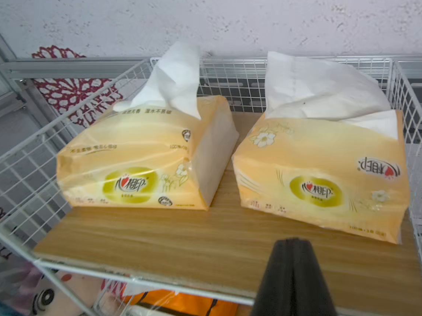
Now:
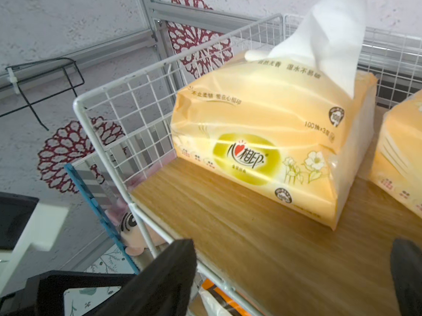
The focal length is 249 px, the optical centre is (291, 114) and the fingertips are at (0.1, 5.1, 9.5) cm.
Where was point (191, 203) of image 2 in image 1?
[93, 236]
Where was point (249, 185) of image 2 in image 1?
[138, 204]
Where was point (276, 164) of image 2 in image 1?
[155, 181]
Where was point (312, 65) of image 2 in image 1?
[164, 105]
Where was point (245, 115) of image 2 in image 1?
[123, 154]
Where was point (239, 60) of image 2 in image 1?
[109, 113]
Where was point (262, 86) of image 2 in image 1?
[130, 130]
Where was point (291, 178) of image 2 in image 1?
[167, 187]
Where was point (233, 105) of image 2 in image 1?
[110, 150]
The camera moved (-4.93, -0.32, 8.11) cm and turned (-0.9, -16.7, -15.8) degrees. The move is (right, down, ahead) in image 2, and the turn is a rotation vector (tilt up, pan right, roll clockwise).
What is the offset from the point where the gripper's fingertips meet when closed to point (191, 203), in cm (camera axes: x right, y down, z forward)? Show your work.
Match in image 1: (93, 236)
Lens distortion: small, but non-square pixels can throw off triangulation
Depth by eye: about 16.2 cm
Right of the camera: about -6.5 cm
Down from the camera: about 5.4 cm
From the fingertips = (right, down, depth) - fingertips = (-6.5, 5.4, 16.2) - (0.1, 5.1, 9.5) = (-6.6, 0.3, 6.7) cm
Would closing now pinch that exact spot? no
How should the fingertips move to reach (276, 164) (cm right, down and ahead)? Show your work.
Match in image 1: (155, 181)
Lens distortion: small
Without the rotation = (155, 181) rotated by (0.9, 16.7, 15.8) degrees = (227, 144)
Shift in x = 227 - 276 = -49 px
Pixels from centre = 227 - 291 = -64 px
Depth = (focal length * move right - pixels from centre * move ahead) / shift = (249 * (-4.93) - (-64) * 8.11) / (-49) = (-1227.57 - (-519.04)) / (-49) = -708.53 / (-49) = 14.5 cm
Right of the camera: about -0.9 cm
Down from the camera: about 2.7 cm
From the fingertips = (right, down, depth) - fingertips = (-0.9, 2.7, 14.5) - (0.1, 5.1, 9.5) = (-1.0, -2.4, 5.0) cm
Would closing now pinch that exact spot? no
